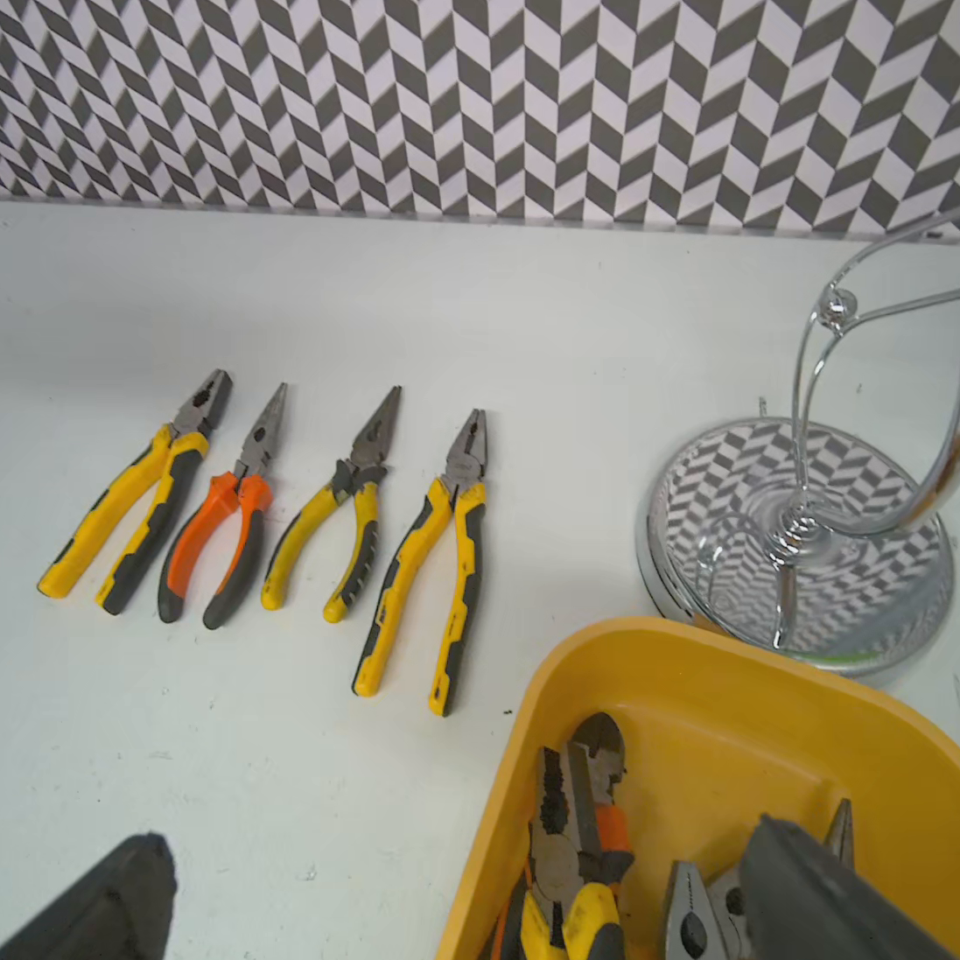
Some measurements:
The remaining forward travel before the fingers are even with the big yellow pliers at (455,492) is 24.9 centimetres.
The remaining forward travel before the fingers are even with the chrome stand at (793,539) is 19.0 centimetres.
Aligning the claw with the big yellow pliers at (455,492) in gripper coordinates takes 1.9 centimetres right and 5.5 centimetres down.
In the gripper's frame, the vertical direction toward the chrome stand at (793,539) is down.
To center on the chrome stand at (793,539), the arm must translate right.
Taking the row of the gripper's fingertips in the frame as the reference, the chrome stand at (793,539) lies above it.
